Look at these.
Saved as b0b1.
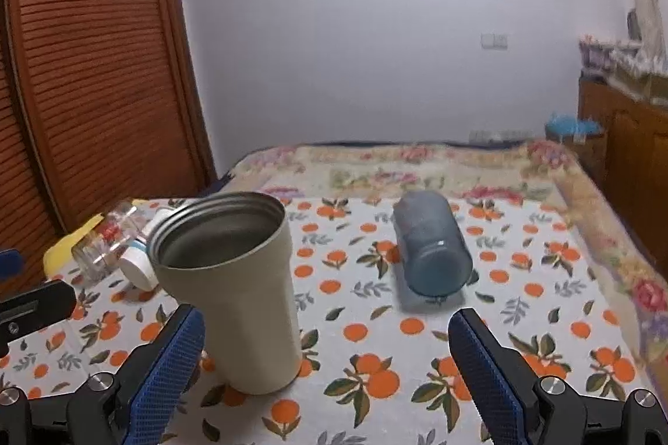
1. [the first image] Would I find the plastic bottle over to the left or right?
Right.
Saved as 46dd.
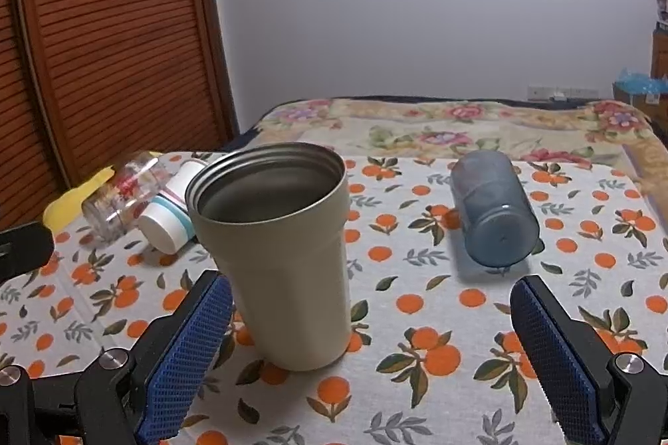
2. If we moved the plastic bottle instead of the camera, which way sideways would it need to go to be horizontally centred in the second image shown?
Left.
